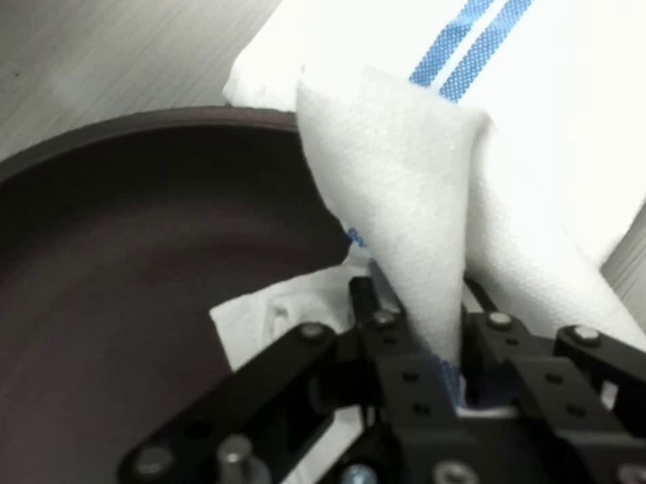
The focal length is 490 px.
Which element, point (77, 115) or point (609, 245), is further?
point (77, 115)

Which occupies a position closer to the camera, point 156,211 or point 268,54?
point 156,211

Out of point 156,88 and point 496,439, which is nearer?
point 496,439

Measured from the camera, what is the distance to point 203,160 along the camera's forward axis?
0.183 m

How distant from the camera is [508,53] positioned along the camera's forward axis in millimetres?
214

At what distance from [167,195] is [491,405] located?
0.141 meters

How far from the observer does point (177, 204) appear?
201mm

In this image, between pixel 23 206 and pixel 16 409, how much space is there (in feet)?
0.305

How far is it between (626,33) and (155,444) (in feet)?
0.750

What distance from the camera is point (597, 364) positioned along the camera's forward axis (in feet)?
0.376

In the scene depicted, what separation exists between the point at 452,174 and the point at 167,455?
96 mm

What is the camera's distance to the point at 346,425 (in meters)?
0.180

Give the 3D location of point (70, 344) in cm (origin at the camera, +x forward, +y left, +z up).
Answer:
(21.4, 11.0, -4.5)

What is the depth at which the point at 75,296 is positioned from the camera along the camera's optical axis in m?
0.213

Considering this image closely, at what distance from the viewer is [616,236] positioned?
7.65 inches

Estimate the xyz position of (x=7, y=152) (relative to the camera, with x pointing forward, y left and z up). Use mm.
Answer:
(246, 158, 45)

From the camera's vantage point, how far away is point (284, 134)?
16.7 centimetres

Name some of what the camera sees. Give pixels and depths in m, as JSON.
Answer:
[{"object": "blue-trimmed white cloth towel", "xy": [385, 158], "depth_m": 0.130}, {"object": "round black pan", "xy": [56, 290], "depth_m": 0.211}]
